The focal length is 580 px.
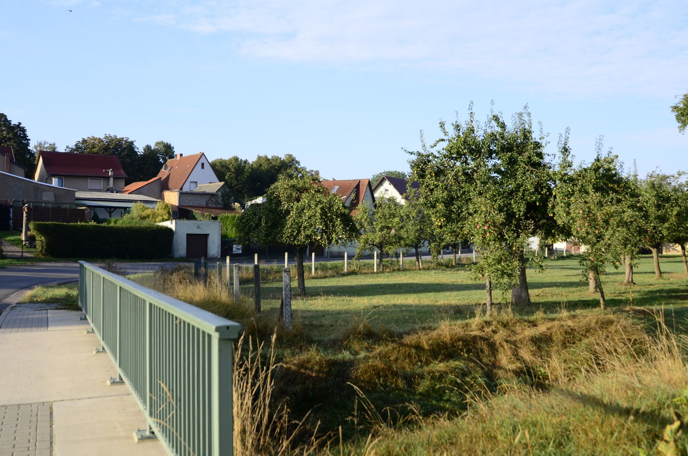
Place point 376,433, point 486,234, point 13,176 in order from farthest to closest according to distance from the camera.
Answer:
point 13,176, point 486,234, point 376,433

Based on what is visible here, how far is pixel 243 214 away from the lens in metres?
20.2

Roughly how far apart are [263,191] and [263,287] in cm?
5154

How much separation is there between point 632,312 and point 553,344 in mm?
3708

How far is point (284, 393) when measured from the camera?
7.86 meters

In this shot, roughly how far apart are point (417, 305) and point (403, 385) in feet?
23.4

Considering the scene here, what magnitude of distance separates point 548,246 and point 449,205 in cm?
313

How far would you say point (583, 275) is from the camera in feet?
47.3

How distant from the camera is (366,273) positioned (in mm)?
33000

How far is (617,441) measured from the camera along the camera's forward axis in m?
4.27

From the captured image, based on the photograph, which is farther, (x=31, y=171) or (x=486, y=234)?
(x=31, y=171)

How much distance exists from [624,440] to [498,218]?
8966 millimetres

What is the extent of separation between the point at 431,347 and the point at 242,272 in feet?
51.8

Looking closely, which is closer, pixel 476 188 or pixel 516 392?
pixel 516 392

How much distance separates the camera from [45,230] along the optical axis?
35031mm

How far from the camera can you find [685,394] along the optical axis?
4.77m

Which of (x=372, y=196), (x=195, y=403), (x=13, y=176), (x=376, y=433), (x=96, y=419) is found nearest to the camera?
(x=195, y=403)

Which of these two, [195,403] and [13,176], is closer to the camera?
[195,403]

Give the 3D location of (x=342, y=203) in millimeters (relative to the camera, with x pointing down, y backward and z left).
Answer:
(-813, -19047, 64)

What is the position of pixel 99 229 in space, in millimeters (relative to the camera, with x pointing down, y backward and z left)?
(125, -37125, 15593)

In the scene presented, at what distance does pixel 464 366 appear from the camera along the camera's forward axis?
9633mm

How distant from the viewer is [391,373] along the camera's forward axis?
359 inches

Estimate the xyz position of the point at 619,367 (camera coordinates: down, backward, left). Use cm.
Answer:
(162, -677, -319)
